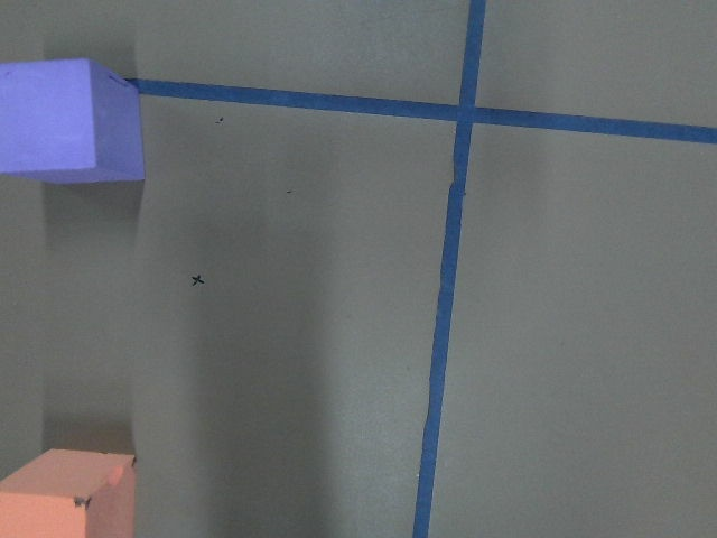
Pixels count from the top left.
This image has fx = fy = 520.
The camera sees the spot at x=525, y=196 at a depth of 334mm.
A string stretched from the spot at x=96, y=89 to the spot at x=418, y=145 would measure 190mm.
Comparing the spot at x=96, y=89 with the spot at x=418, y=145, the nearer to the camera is the spot at x=96, y=89.
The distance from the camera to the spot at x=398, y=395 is 344mm.
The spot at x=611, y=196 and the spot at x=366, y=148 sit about 160mm from each other.
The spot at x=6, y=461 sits 356mm from the camera.
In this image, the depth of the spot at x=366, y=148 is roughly 335mm.
